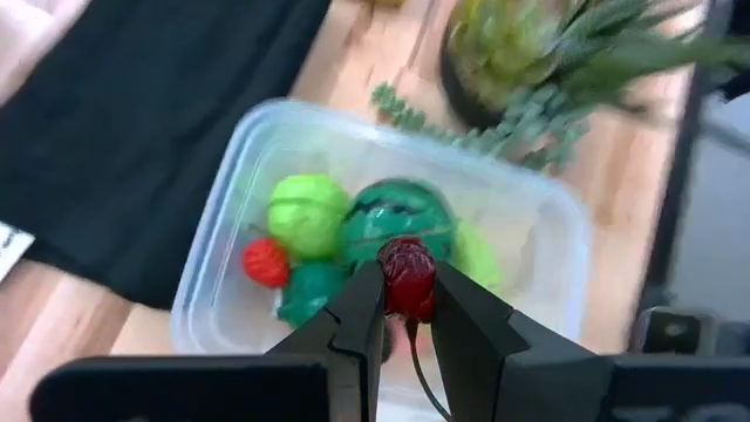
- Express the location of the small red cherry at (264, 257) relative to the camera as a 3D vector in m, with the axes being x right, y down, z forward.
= (-0.059, 0.022, 0.197)
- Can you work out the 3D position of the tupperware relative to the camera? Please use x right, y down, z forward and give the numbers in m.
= (-0.040, -0.037, 0.187)
